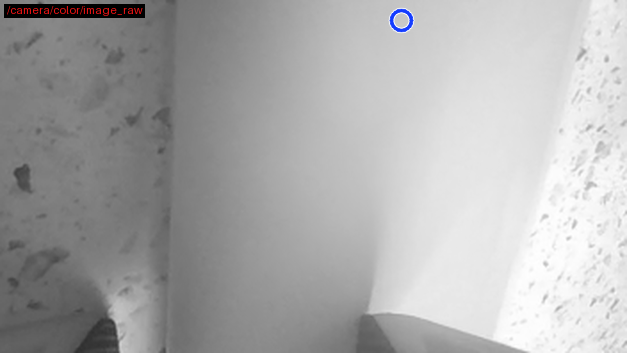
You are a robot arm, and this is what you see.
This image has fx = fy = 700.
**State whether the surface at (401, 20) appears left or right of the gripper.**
right

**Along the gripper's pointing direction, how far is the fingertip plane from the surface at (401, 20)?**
about 22mm

